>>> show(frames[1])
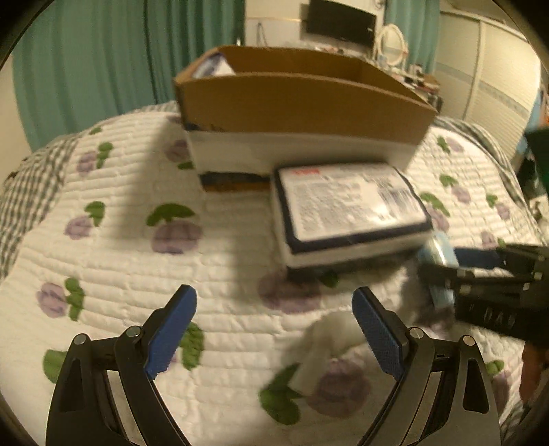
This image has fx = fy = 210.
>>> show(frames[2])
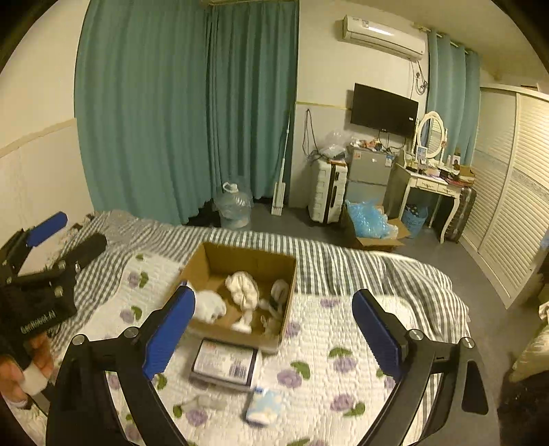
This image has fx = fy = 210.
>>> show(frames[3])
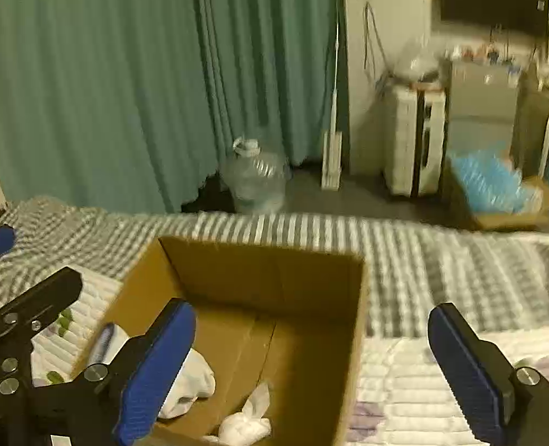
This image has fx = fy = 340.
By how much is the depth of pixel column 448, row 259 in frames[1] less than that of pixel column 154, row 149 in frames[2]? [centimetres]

109.1

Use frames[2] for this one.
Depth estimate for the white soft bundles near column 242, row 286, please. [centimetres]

45.1

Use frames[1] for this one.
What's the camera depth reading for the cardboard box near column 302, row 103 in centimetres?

12.0

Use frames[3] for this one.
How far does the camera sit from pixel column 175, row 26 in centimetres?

159.5

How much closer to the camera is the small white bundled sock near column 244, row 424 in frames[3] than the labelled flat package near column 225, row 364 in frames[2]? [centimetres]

5.0

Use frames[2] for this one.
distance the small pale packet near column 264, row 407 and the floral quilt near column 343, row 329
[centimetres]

22.8

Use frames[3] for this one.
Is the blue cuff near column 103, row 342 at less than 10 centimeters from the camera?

no

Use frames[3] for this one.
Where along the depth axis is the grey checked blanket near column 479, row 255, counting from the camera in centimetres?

42.0

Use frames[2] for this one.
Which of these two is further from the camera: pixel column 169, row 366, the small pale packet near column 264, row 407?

pixel column 169, row 366

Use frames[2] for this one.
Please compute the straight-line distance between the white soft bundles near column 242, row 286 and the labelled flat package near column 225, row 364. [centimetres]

18.1

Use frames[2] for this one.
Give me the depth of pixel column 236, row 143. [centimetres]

208.4

